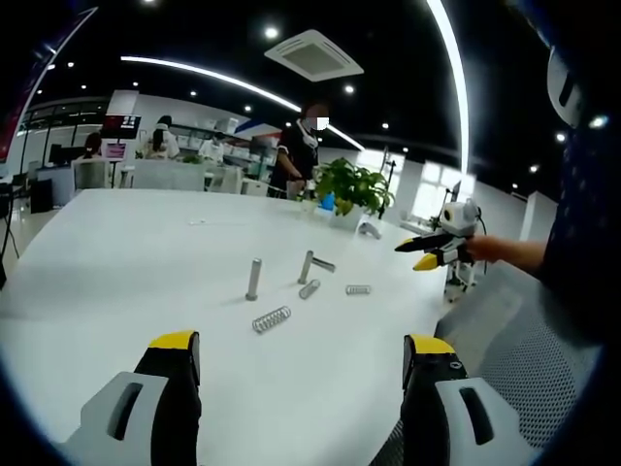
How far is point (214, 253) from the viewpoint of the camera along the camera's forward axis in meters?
0.37

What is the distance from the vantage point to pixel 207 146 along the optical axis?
128.64 inches

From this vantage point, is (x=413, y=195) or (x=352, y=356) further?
(x=413, y=195)

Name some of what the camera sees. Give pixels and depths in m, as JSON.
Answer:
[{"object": "potted plant", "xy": [354, 185], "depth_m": 0.855}]

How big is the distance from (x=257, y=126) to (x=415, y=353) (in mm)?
5496

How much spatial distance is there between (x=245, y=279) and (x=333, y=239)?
447mm

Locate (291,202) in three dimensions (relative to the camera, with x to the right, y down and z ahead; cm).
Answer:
(-10.2, -26.8, 141.5)

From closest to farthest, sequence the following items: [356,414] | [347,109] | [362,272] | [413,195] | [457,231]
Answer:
[356,414] < [457,231] < [362,272] < [347,109] < [413,195]

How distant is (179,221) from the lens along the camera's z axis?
48.3cm

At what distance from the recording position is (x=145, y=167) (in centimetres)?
82.6

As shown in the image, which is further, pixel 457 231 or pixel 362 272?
pixel 362 272

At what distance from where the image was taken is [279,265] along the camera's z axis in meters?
0.40

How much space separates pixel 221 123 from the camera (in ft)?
13.82

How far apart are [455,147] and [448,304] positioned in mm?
3322

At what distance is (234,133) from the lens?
4361mm

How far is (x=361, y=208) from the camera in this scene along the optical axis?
3.053ft

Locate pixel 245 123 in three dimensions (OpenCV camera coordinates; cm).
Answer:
(-156.2, -298.9, 448.1)

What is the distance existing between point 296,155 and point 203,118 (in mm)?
4189
